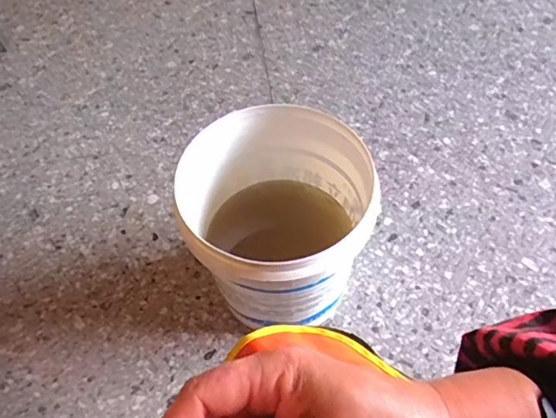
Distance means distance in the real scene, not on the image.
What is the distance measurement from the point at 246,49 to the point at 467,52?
0.56 m

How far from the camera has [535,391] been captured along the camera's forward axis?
0.23 m

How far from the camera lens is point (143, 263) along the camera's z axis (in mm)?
942

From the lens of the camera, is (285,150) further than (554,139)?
No

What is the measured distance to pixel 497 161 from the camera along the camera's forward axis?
1.04 meters

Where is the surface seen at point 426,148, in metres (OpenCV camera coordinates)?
(0.321, -0.132, 1.072)

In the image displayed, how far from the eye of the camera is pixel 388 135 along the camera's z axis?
3.612ft

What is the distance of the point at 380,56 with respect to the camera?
1.25 meters

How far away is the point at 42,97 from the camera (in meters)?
1.20

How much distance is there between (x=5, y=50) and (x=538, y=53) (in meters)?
1.36

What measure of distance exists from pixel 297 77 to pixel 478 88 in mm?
431

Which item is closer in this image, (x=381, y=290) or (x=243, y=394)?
(x=243, y=394)

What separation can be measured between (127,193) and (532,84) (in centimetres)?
96.3

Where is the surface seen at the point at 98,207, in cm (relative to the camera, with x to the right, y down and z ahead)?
(-36.8, -0.4, 101.7)

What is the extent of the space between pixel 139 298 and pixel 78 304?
0.11 metres

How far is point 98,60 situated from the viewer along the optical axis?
126.6cm

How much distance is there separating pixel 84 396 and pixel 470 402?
0.75 meters

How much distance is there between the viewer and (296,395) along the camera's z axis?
20.8 cm

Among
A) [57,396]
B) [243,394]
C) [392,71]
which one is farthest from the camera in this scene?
[392,71]

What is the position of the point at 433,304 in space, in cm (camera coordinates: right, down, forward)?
(27.5, 16.8, 87.5)

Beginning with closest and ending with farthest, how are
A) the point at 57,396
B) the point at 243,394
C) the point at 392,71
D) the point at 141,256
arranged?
the point at 243,394
the point at 57,396
the point at 141,256
the point at 392,71

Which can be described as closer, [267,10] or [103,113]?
[103,113]

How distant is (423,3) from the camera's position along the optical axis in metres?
1.38
